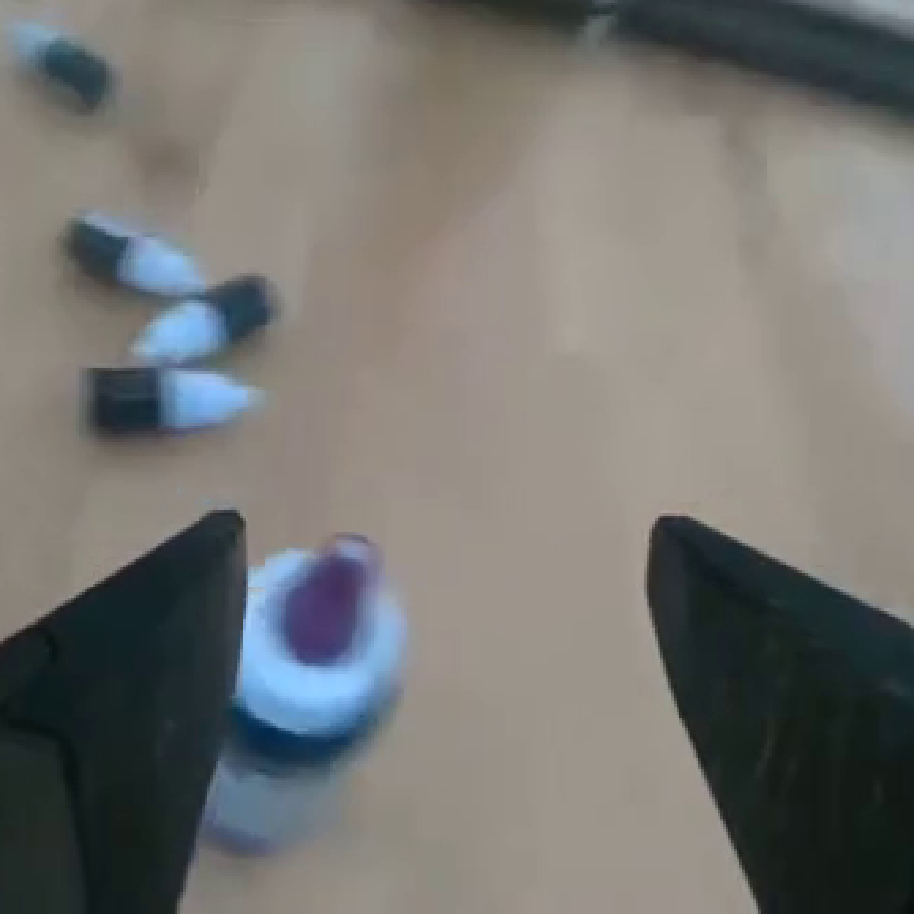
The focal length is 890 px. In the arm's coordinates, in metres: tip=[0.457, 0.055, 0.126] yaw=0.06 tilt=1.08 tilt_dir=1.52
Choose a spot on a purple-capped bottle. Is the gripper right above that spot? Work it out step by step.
Purple-capped bottle: at (301, 647)
Where the gripper would land: (363, 745)
Gap right in the image: about -0.012 m
Gap up in the image: about 0.010 m
Image right, in the arm's axes = (cos(yaw), sin(yaw)) = (cos(0.06), sin(0.06)) = (0.998, 0.060)
Image up, in the arm's axes = (-sin(yaw), cos(yaw)) = (-0.060, 0.998)
Move = gap right * image right + gap up * image up = -0.012 * (0.998, 0.060) + 0.010 * (-0.060, 0.998) = (-0.013, 0.009) m
Goal = tip + move = (0.457, 0.055) + (-0.013, 0.009) = (0.444, 0.064) m
Distance to move = sqrt((-0.013)^2 + 0.009^2) = 0.016 m
Lined up (within 0.02 m)? 0.016 < 0.02, so yes
